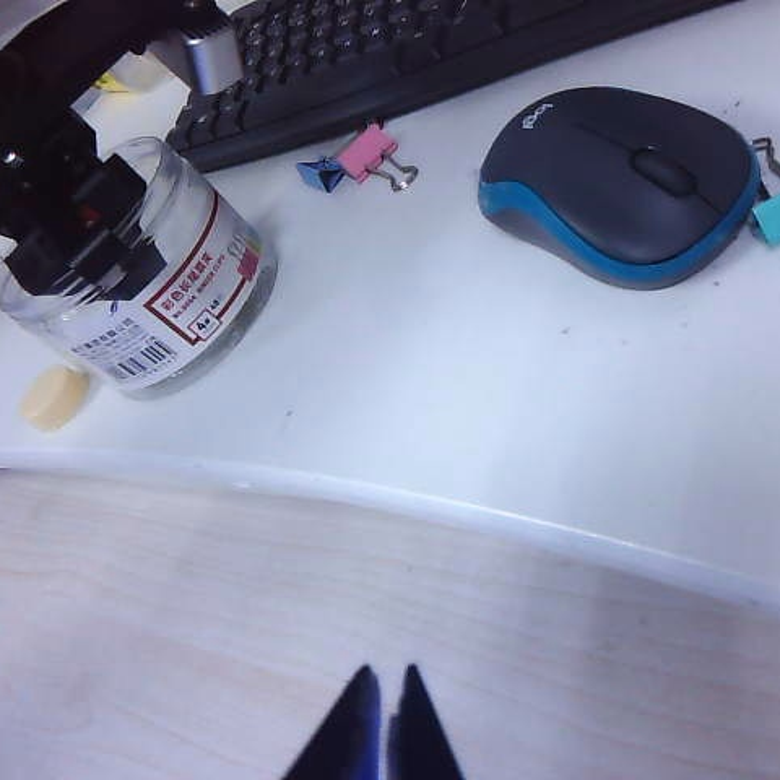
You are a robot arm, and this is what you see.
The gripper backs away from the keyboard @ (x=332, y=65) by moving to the right.
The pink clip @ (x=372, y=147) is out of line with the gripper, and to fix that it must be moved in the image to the right.
